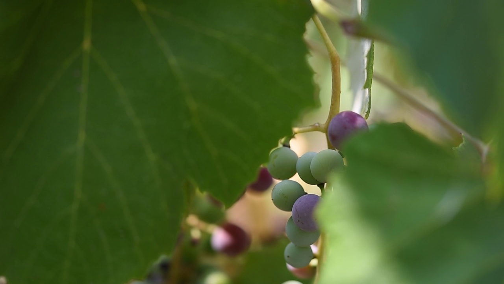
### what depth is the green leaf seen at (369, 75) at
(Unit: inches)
9.9 in

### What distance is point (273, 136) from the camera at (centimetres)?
27.2 cm

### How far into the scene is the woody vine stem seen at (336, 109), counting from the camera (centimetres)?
24.6 cm

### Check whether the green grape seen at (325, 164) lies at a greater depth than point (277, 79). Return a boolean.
False

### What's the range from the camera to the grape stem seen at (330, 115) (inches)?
9.7 in

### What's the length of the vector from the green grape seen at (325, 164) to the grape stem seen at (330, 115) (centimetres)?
2.5 cm

